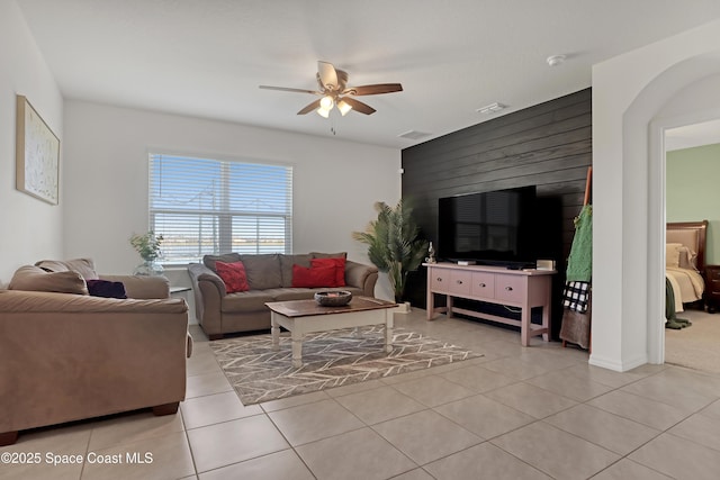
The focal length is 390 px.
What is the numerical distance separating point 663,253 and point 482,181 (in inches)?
86.8

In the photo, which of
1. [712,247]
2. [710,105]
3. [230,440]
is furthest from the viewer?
[712,247]

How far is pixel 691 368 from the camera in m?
3.29

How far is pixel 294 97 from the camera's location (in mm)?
4195

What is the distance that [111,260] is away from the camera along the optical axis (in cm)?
457

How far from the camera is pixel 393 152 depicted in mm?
6590

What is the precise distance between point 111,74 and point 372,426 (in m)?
3.82

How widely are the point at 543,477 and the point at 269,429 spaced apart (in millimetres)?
1413

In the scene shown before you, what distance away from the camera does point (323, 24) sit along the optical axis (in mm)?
2768

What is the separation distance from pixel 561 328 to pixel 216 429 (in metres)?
3.28

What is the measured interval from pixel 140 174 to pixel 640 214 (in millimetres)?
5284

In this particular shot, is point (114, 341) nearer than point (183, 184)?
Yes

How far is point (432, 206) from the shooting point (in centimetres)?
598

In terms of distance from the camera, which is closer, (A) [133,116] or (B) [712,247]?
(A) [133,116]

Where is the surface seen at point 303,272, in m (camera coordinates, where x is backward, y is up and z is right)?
(-5.14, -0.43, -0.75)

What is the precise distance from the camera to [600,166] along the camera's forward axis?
3.37 m

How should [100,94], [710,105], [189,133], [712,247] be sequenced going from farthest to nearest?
1. [712,247]
2. [189,133]
3. [100,94]
4. [710,105]

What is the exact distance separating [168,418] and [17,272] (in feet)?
4.15

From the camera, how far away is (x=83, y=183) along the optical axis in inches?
175

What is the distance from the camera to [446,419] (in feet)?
7.62

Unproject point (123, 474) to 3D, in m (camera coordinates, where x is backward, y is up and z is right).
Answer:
(-1.78, -1.07, -1.08)

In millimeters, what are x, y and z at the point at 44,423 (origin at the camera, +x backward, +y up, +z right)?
(-2088, -982, -1690)

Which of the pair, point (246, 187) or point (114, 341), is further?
point (246, 187)
